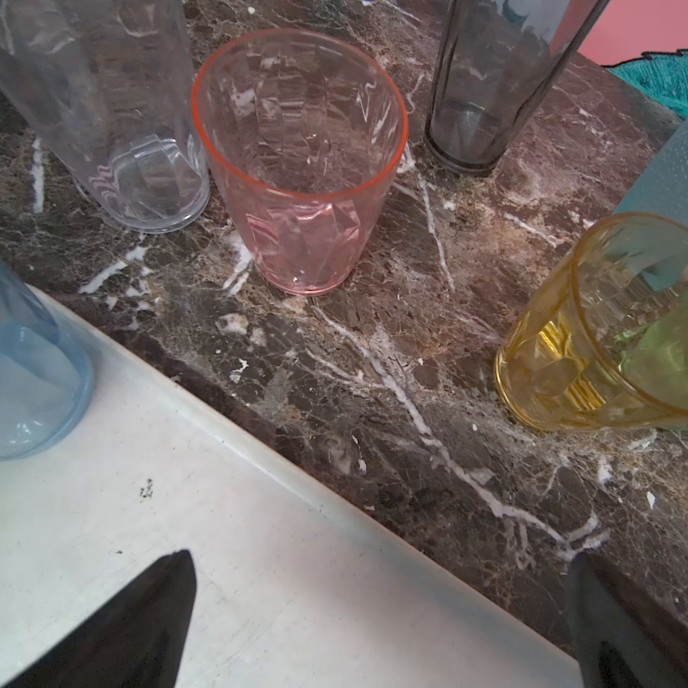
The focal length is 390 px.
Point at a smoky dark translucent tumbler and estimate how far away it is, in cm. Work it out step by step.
Location: (510, 44)
Opposite edges: (445, 27), (544, 95)
Apparent size = √((544 − 445)² + (95 − 27)²) = 120 px
Physical size ≈ 6.8 cm
Distance = focal length × physical size ÷ apparent size = 390 × 6.8 ÷ 120 = 22.1 cm
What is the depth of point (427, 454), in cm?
20.9
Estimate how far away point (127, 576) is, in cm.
16.6
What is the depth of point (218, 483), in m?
0.184
